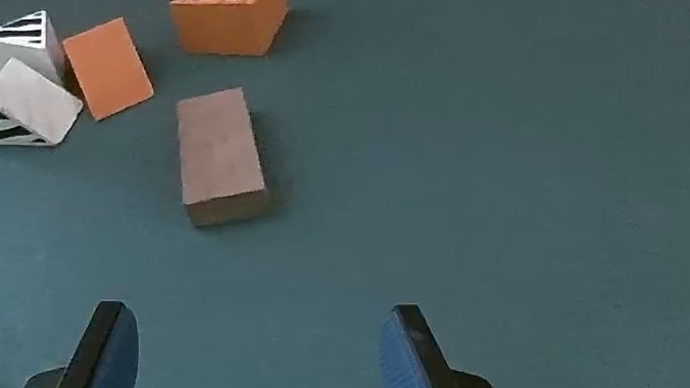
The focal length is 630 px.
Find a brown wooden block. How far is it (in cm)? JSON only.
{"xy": [220, 167], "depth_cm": 21.8}
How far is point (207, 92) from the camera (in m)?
0.28
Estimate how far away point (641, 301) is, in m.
0.16
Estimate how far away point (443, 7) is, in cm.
29.7
